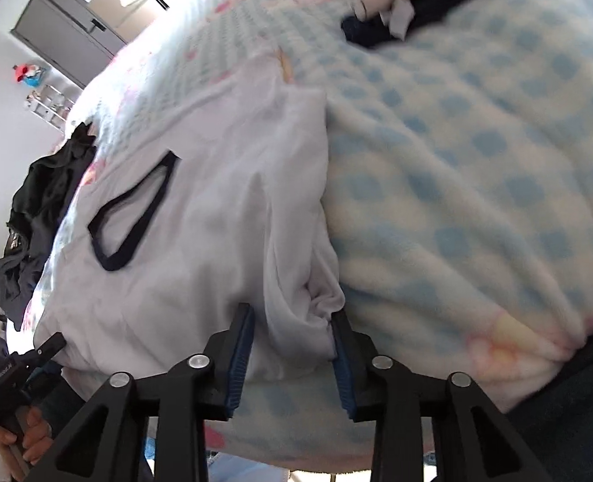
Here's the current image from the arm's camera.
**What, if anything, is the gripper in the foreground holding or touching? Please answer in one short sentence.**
The gripper has a fold of light grey fabric between its jaws.

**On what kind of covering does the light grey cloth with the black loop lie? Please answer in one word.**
Blanket

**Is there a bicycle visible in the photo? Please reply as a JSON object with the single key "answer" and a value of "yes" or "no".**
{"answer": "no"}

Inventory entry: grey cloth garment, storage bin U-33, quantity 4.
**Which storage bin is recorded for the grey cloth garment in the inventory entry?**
Bin U-33

**Which is more close to camera, the spot at 110,348 or the blue-checked blanket at 484,185?**
The blue-checked blanket at 484,185.

**How far do you reckon the blue-checked blanket at 484,185 is from the spot at 110,348?**
26.9 cm.

